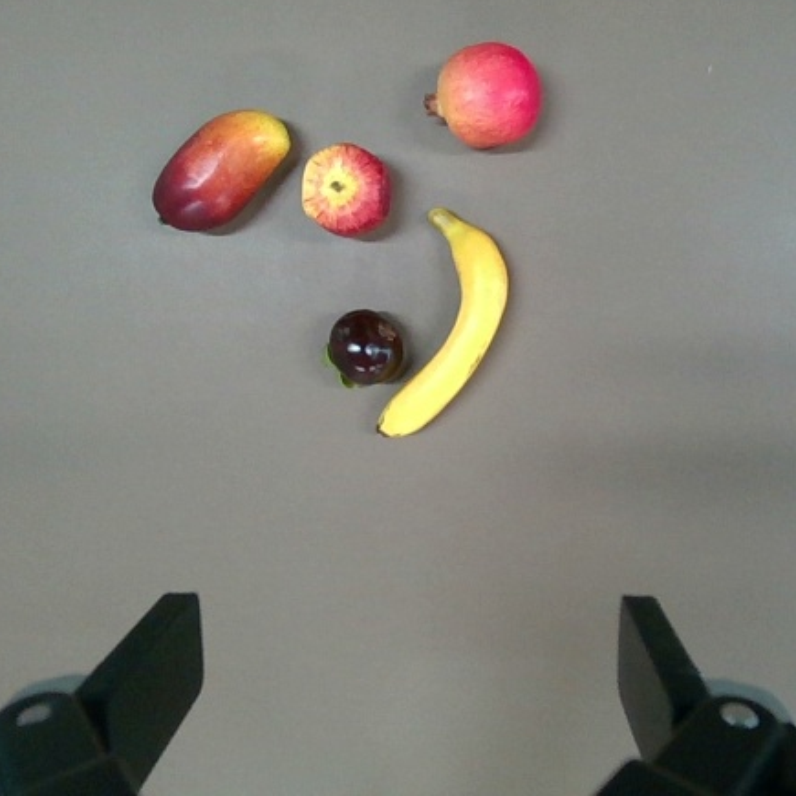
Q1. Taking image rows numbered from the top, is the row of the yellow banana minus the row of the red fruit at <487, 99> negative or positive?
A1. Positive.

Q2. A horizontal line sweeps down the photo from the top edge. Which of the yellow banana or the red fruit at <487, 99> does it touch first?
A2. The red fruit.

